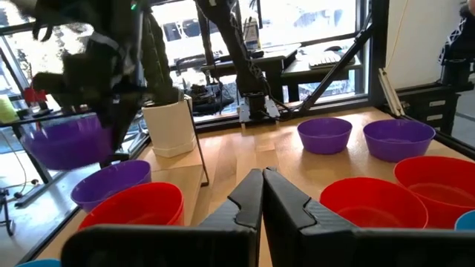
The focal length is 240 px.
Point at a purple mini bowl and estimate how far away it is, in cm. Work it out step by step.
Pixel: (66, 142)
Edges: (32, 154), (110, 135)
Apparent span = √((110 - 32)² + (154 - 135)²) = 80 px
Actual span ≈ 10.7 cm
Depth = focal length × actual span / apparent span = 240 × 10.7 / 80 = 32.1 cm
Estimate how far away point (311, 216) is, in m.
0.061
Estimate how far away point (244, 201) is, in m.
0.070
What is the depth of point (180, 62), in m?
3.161
